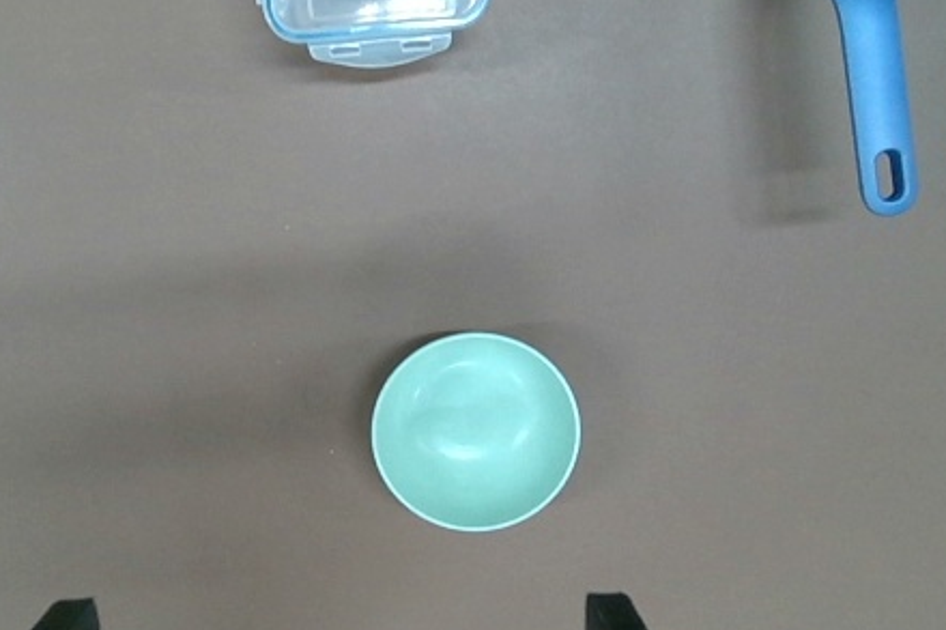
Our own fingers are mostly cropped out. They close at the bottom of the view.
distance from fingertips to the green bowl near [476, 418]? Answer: 430 millimetres
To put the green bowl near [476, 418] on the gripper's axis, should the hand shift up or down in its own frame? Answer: down
